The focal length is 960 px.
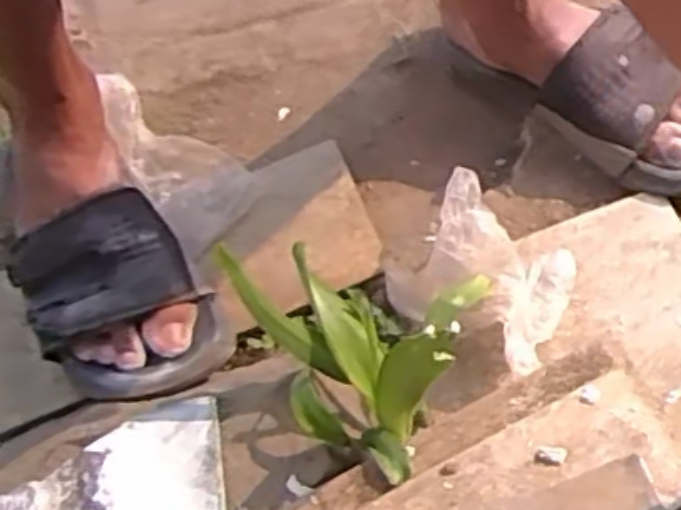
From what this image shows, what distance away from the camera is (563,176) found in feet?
2.300

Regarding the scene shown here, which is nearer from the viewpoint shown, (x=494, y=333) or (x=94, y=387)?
(x=494, y=333)

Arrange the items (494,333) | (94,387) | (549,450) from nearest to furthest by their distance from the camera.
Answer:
(549,450)
(494,333)
(94,387)

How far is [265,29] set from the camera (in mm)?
859

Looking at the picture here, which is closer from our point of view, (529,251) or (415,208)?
(529,251)

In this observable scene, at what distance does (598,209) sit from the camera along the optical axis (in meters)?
0.674

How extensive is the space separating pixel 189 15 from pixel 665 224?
448mm

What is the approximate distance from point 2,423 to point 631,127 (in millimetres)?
483

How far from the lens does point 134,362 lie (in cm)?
68.4

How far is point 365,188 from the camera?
76.3 centimetres

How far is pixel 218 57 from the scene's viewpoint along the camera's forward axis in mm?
848

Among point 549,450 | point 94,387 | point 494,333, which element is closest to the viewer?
point 549,450

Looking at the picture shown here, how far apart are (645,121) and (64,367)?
0.433 meters

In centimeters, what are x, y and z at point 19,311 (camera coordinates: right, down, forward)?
(-21.9, 4.2, 74.8)

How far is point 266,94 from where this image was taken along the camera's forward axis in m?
0.838

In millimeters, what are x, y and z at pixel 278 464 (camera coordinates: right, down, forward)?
(-33, 122, 573)

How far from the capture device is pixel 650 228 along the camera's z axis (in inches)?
25.56

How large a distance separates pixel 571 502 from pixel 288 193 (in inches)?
14.02

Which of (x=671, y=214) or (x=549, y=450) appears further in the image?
(x=671, y=214)

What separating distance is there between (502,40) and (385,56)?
14.8 cm

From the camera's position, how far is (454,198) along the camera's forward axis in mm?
657

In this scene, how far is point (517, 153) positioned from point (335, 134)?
0.151 meters

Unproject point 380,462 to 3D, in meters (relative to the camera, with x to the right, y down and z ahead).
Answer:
(0.024, 0.118, 0.547)
